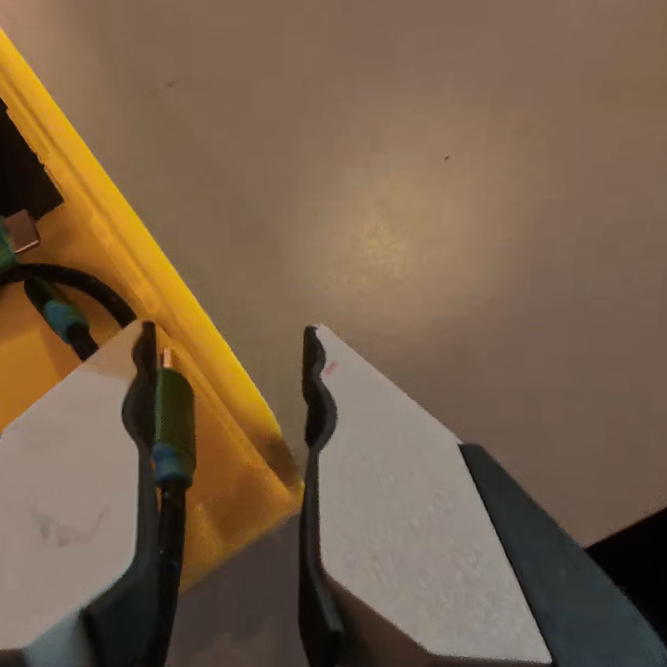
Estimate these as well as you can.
**Question:** quick check: the spot at pixel 504,327 or the plain grey table at 433,72 closer to cam? Reply in plain English.
**Answer:** Between the plain grey table at 433,72 and the spot at pixel 504,327, the nearer to the camera turns out to be the spot at pixel 504,327.

**Question:** From where this photo was taken, how far away is the green HDMI plug at 171,410? Reply in plain English.
**Answer:** As far as I can tell, the green HDMI plug at 171,410 is 123 millimeters from the camera.

**Question:** The green HDMI plug at 171,410 from the plain grey table at 433,72, distance? Reply in plain English.
**Answer:** The segment joining the green HDMI plug at 171,410 and the plain grey table at 433,72 has a length of 183 millimeters.

**Question:** For this image, determine the depth of the spot at pixel 63,68. Reply in plain English.
**Answer:** Looking through the camera, the spot at pixel 63,68 is about 243 millimeters away.

**Question:** The spot at pixel 181,343 and the spot at pixel 648,507: which of them is farther from the lens? Reply in plain English.
**Answer:** Looking at the spot at pixel 181,343 and the spot at pixel 648,507, the one further back is the spot at pixel 648,507.

**Question:** Find the real distance, not the image one, between the spot at pixel 63,68 and the spot at pixel 181,343. Reply in plain English.
**Answer:** The distance separating the spot at pixel 63,68 and the spot at pixel 181,343 is roughly 187 millimeters.

**Question:** How far are the spot at pixel 648,507 and the spot at pixel 361,15 from each other? Reply in plain English.
**Answer:** Taking depth into account, the spot at pixel 648,507 and the spot at pixel 361,15 are 212 millimeters apart.

